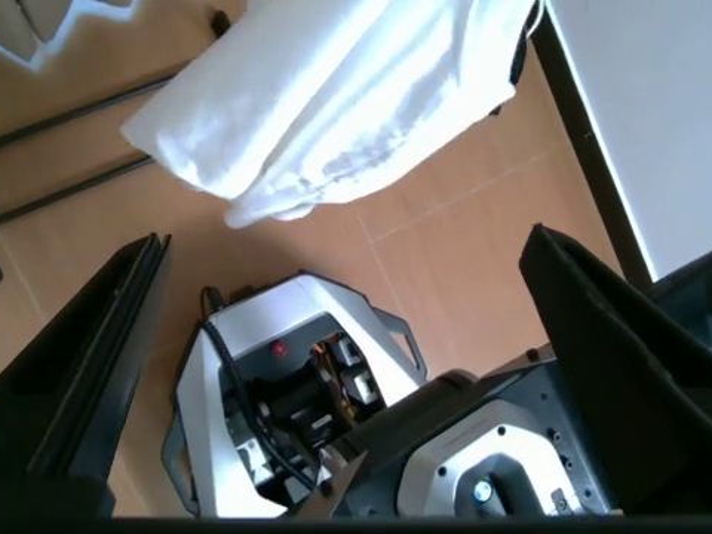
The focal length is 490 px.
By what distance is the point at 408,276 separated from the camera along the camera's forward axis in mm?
1426

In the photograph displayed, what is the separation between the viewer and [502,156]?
5.169 feet

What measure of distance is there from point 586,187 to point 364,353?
1.08 meters

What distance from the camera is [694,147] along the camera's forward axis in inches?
55.62

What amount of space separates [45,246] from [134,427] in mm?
474

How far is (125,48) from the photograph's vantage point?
1.16 metres

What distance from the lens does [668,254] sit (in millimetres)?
1625

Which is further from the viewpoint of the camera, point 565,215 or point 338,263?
point 565,215

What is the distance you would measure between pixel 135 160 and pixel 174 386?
1.836ft

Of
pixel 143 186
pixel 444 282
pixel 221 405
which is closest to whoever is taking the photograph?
pixel 221 405

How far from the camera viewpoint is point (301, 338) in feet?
3.38

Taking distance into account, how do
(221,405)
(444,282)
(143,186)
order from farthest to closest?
1. (444,282)
2. (143,186)
3. (221,405)

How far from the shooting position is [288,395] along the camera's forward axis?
1027 millimetres

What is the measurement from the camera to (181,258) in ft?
3.88

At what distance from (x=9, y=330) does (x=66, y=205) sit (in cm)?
30.9

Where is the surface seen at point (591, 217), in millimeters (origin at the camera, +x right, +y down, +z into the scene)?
(778, -167, 1709)

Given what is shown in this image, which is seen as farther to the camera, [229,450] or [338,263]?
[338,263]

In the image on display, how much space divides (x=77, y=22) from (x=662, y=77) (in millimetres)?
1522

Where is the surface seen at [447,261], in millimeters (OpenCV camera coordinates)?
(264, -17, 1478)

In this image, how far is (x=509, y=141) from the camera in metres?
1.59

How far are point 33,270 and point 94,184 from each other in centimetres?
24.2

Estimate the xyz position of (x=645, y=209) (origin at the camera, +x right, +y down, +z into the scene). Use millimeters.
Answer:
(902, -180, 1617)

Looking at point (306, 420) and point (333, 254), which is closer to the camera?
point (306, 420)
